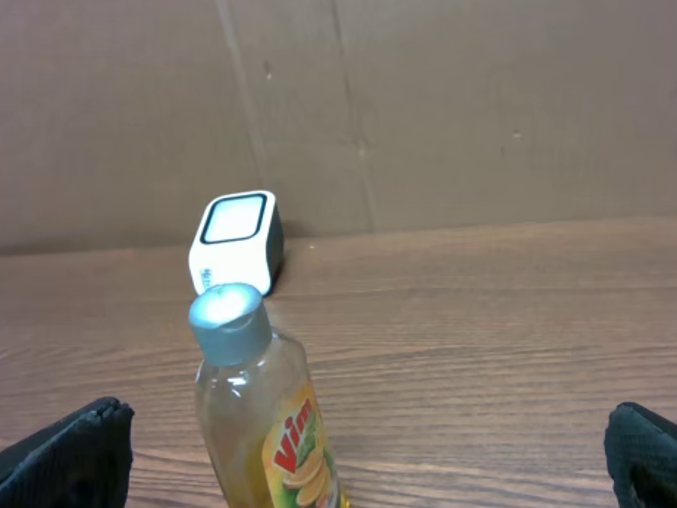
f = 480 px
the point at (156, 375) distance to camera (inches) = 17.9
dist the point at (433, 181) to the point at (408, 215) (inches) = 2.3
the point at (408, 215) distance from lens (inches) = 25.0
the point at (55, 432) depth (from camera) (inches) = 3.2
